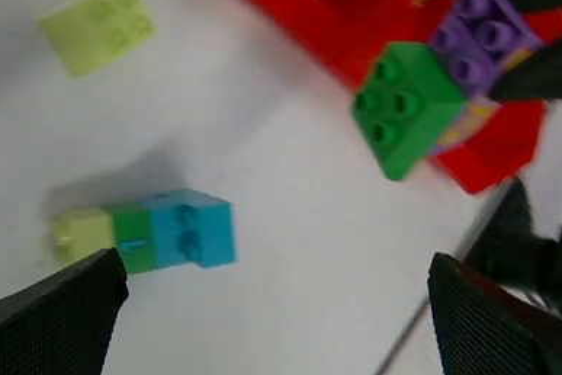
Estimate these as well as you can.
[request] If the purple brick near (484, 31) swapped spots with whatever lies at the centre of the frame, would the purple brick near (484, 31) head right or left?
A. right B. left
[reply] B. left
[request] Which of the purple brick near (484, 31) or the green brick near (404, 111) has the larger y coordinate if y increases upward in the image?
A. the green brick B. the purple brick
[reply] B. the purple brick
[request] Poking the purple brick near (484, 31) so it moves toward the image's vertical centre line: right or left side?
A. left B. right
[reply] B. right
